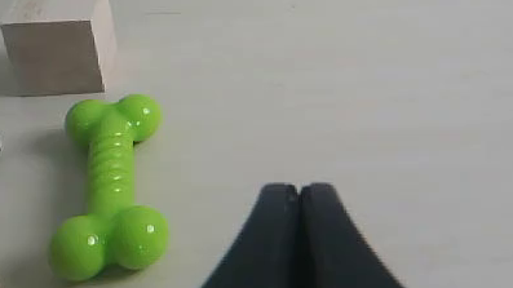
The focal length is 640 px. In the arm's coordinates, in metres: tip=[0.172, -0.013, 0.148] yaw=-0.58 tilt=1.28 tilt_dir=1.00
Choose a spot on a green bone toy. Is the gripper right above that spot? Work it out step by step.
Green bone toy: pixel (120, 233)
Going straight down, the gripper lands: below the image
Error right in the image ≈ -0.085 m
Error up in the image ≈ 0.120 m
Image right, in the arm's axes = (cos(yaw), sin(yaw)) = (cos(-0.58), sin(-0.58)) = (0.836, -0.548)
Image up, in the arm's axes = (-sin(yaw), cos(yaw)) = (0.548, 0.836)
Move = error right · image right + error up · image up = -0.085 · (0.836, -0.548) + 0.120 · (0.548, 0.836) = (-0.005, 0.147) m
New position = tip + move = (0.172, -0.013) + (-0.005, 0.147) = (0.167, 0.134) m
Length of the move = √((-0.005)² + 0.147²) = 0.147 m
Lined up (within 0.02 m)? 0.147 ≥ 0.02, so no
